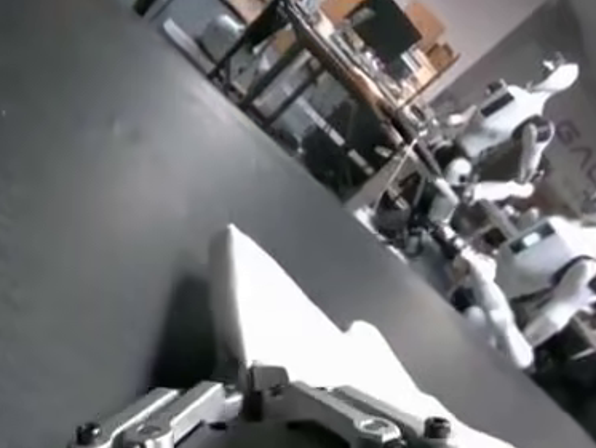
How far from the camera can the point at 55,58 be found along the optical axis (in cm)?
32.2

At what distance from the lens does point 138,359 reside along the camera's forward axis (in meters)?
0.218

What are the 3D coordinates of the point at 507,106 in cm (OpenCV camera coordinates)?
(103.1, -58.2, 281.2)

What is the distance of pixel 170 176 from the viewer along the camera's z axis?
1.130 ft

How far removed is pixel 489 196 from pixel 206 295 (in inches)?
105.49

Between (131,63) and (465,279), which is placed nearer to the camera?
(131,63)

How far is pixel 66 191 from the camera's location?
25.0cm

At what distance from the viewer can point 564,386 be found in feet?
8.009

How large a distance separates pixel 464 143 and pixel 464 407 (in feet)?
8.490

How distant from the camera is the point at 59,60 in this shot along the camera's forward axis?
1.076 feet

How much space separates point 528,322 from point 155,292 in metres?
1.901

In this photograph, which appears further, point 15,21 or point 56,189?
point 15,21

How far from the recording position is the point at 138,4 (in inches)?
50.75

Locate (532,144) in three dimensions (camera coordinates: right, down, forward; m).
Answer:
(1.128, -0.380, 2.746)

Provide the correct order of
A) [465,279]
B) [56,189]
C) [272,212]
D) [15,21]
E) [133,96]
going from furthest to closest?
[465,279]
[272,212]
[133,96]
[15,21]
[56,189]

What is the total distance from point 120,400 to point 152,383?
0.070 ft

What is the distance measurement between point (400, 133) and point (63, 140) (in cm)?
151.1

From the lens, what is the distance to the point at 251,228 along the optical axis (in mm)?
393

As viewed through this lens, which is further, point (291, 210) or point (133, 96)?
point (291, 210)

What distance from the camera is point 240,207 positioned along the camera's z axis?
1.321ft

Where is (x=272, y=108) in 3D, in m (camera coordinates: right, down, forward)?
(-0.196, -0.818, 3.778)

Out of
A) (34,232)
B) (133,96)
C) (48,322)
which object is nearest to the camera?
(48,322)

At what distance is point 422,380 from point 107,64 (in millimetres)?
369
